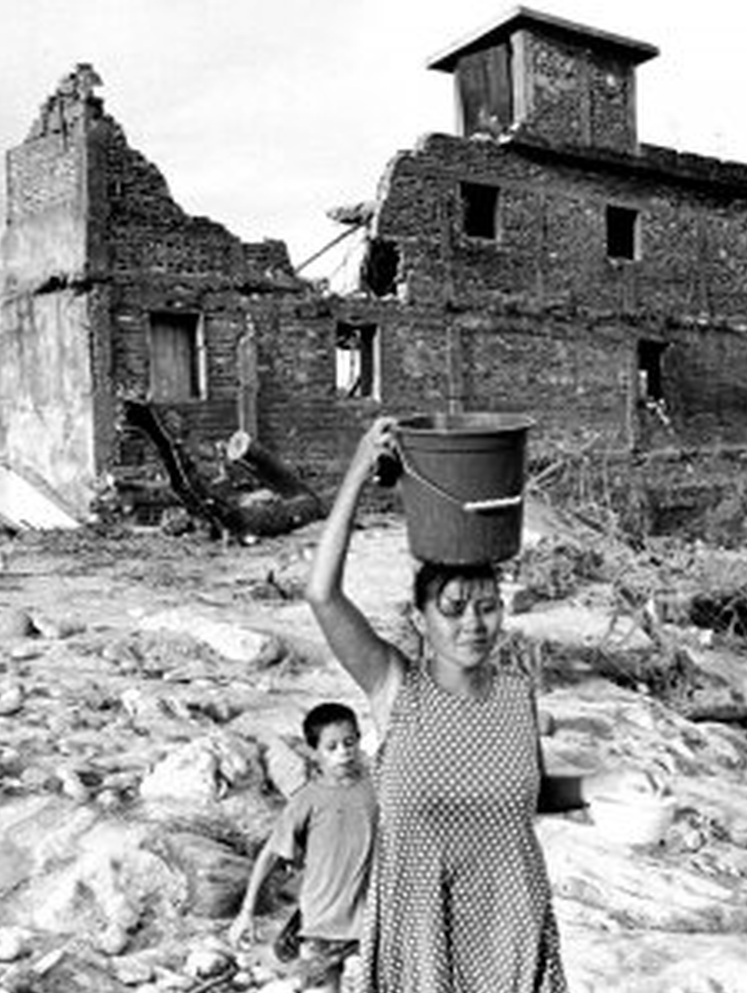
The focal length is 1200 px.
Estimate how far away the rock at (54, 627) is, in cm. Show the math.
Opposite edges: (32, 622), (84, 630)
Real size: about 36.2 cm
Apparent size = sqrt((84 - 32)^2 + (630 - 622)^2) = 53 px
Depth = focal length * real size / apparent size = 1200 * 36.2 / 53 = 819.6 cm
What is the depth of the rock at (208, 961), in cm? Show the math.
Opposite edges: (183, 969), (233, 957)
Real size: about 16.5 cm
Apparent size = sqrt((233 - 183)^2 + (969 - 957)^2) = 51 px
Depth = focal length * real size / apparent size = 1200 * 16.5 / 51 = 388.2 cm
